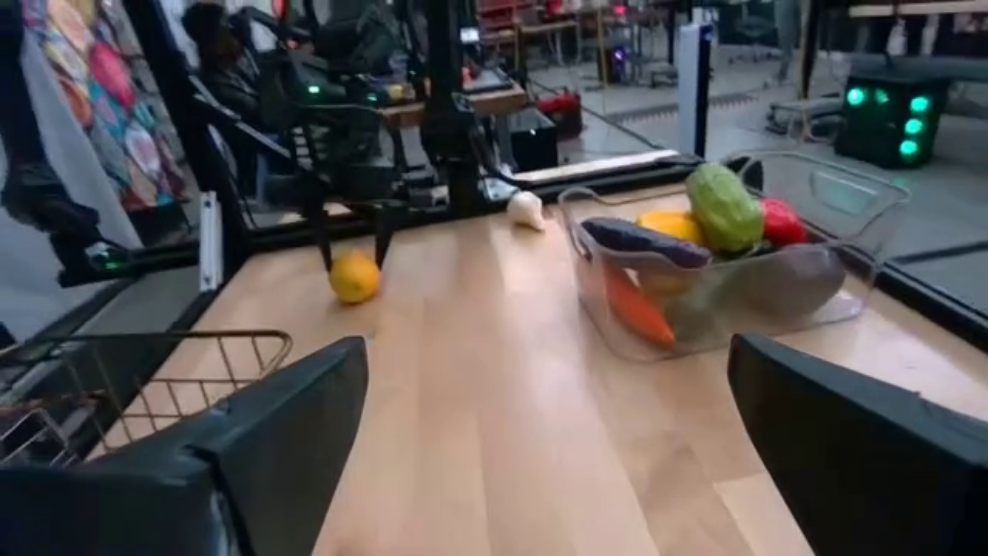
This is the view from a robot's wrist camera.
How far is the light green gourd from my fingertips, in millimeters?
~376 mm
